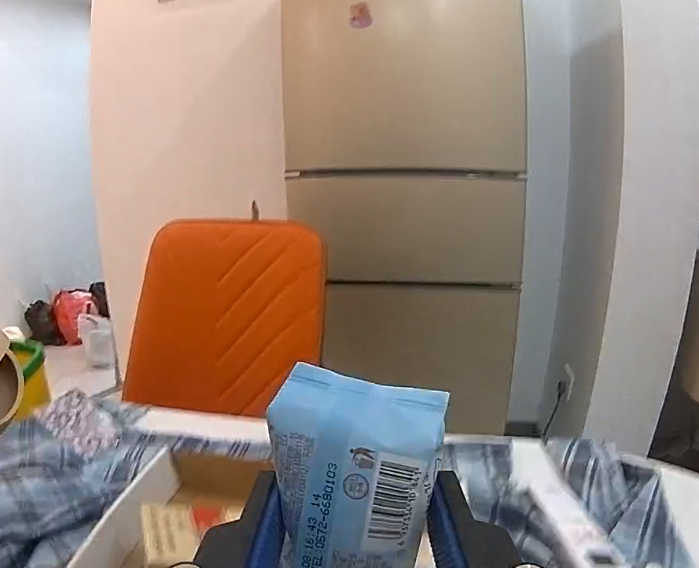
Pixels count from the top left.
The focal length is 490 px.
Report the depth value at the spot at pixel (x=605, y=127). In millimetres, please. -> 1081 mm.
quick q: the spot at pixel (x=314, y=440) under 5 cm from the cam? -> No.
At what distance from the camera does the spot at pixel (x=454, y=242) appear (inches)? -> 40.1 in.
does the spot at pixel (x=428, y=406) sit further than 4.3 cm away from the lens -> Yes.
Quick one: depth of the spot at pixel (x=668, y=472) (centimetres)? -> 35.5 cm.
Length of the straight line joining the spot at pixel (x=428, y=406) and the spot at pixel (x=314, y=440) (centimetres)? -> 2.6 cm.
